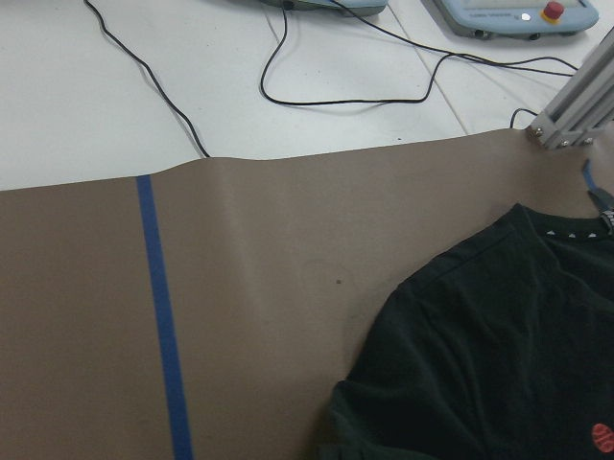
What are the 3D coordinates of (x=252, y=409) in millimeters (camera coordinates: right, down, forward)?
(-33, 109, 273)

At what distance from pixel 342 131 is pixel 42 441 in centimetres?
44.0

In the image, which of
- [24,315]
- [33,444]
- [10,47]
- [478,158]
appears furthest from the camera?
[10,47]

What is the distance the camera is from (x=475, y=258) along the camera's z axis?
0.365 metres

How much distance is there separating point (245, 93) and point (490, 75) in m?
0.393

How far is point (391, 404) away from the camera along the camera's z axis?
0.285 metres

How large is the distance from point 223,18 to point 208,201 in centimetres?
38.6

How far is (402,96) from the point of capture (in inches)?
24.40

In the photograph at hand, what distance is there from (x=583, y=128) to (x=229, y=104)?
375 mm

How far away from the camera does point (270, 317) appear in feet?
1.001

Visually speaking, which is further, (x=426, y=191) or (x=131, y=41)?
(x=131, y=41)

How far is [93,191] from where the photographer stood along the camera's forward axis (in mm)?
321

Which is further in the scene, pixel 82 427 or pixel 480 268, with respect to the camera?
pixel 480 268

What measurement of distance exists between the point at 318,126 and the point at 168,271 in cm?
31.7

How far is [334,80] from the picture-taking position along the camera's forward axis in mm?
602

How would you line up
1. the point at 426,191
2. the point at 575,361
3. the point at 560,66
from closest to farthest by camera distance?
the point at 575,361 < the point at 426,191 < the point at 560,66

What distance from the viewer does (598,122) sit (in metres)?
0.407

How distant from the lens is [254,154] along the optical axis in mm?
507

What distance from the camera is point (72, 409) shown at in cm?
25.1

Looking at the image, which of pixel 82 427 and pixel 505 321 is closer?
pixel 82 427

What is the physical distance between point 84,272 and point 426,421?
0.793ft

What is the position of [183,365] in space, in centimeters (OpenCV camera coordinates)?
(-7.7, 8.2, 27.6)

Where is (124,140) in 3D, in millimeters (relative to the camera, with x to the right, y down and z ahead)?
(-195, -98, 474)
